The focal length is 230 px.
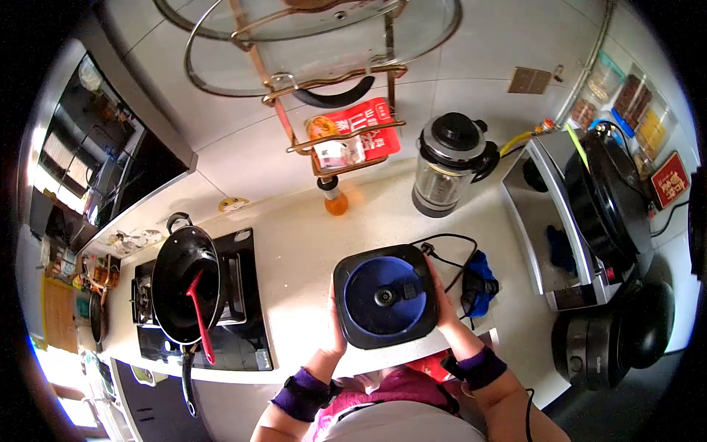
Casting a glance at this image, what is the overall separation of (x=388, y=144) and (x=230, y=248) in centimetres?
60.8

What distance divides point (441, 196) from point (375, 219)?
0.652 feet

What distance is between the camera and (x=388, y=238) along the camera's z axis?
0.622m

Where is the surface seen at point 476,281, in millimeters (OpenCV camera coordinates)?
(306, 150, 531)

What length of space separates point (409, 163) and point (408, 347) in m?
0.537

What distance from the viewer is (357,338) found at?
0.347 meters

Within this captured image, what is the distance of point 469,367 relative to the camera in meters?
0.330

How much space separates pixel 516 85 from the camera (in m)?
0.408

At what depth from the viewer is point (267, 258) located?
63.7 cm

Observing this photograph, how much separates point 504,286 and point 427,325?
1.182 feet

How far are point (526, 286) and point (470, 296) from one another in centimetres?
19.5

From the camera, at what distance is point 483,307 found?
503mm

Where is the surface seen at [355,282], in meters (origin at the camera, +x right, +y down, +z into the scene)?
(-0.009, 0.099, 0.378)

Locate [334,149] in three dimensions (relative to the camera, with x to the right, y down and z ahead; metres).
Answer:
(-0.050, -0.146, 0.420)

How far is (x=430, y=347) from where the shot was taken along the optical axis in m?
0.512

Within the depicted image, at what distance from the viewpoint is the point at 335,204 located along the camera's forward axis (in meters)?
0.616

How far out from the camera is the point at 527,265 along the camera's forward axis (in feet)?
1.735
